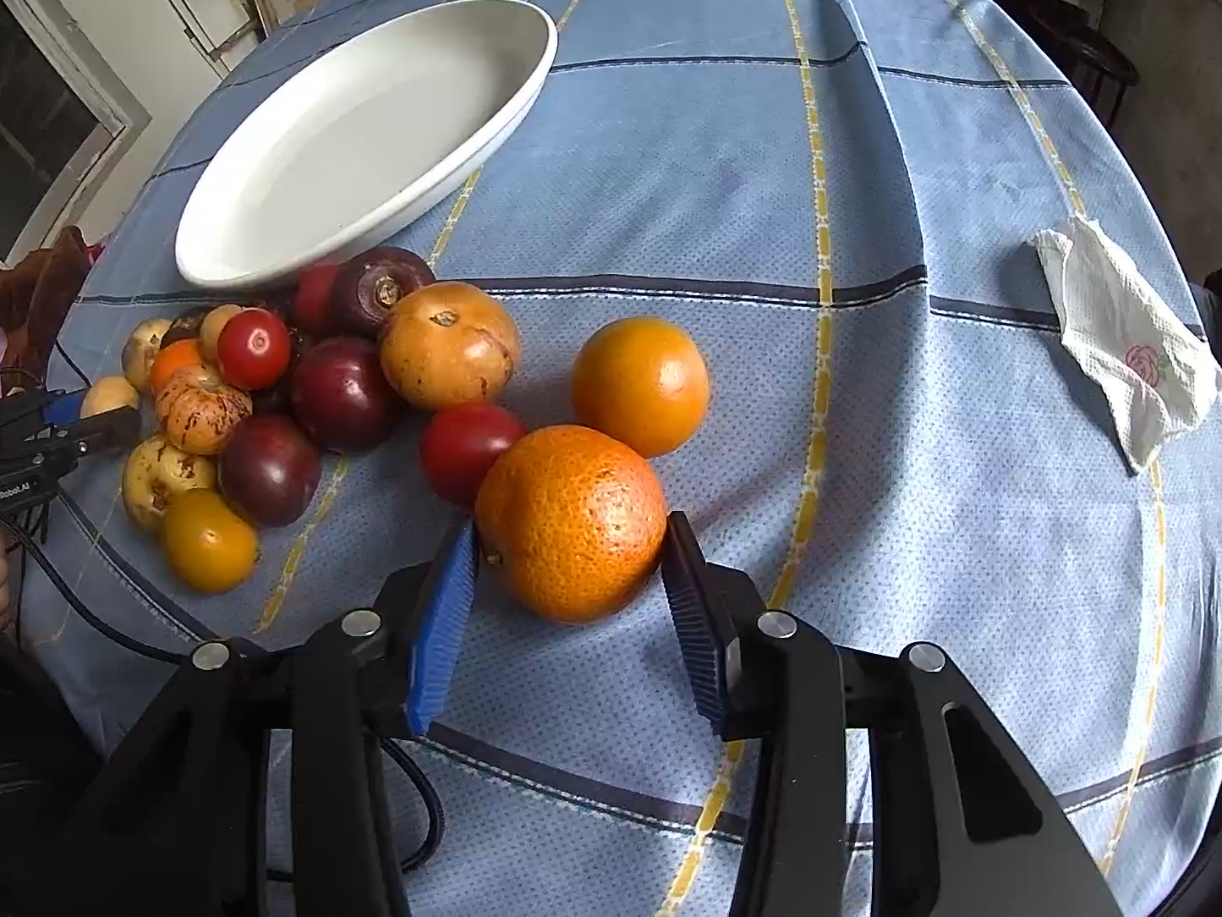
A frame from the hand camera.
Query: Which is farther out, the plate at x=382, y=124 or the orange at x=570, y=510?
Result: plate
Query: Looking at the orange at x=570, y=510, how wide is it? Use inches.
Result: 1.7
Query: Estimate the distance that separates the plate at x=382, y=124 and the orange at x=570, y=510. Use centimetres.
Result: 28.1
